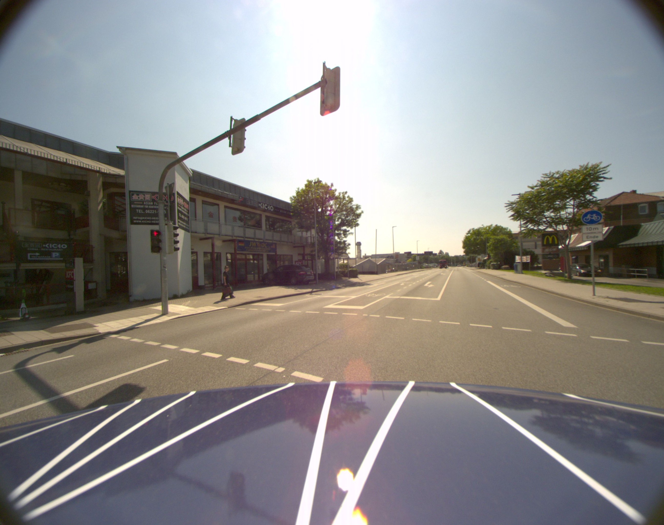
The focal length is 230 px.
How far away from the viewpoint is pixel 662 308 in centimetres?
716

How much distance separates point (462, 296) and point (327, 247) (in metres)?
15.6

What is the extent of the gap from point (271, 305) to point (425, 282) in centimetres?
1304

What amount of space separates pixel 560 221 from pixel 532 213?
2.43 m

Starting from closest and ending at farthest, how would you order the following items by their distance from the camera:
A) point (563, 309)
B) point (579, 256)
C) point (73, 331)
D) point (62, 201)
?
point (73, 331) < point (563, 309) < point (62, 201) < point (579, 256)

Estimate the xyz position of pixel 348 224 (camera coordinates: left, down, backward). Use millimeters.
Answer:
(-1731, -4691, -27133)

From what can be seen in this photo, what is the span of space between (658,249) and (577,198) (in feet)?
45.6

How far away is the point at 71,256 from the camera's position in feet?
35.4

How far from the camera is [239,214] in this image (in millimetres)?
23785

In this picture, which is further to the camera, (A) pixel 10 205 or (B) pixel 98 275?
(A) pixel 10 205

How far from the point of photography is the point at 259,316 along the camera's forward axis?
8292 millimetres

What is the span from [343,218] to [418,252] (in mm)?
56934

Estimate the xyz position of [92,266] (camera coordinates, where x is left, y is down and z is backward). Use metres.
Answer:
(12.63, 0.07, -12.22)

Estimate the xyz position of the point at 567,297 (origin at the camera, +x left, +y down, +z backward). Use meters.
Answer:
(-10.02, 1.39, -9.96)

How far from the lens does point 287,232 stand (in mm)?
28978

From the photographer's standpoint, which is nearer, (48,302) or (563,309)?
(563,309)

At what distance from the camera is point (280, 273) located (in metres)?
19.7

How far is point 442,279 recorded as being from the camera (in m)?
21.8

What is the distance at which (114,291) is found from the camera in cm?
1557

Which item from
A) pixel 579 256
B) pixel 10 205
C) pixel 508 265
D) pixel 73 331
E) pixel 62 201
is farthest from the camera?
pixel 508 265

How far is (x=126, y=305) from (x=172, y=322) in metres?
5.74

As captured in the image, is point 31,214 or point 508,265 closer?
point 31,214

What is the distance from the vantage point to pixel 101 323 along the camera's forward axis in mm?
7740
